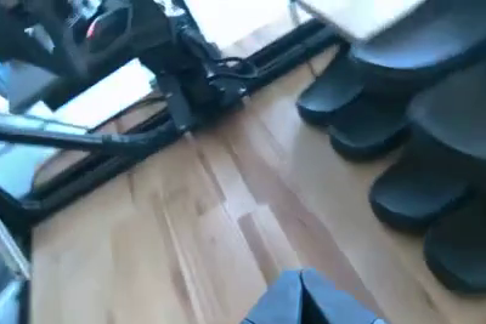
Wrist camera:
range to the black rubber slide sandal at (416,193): 39.3 cm
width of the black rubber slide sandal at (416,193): 7.8 cm
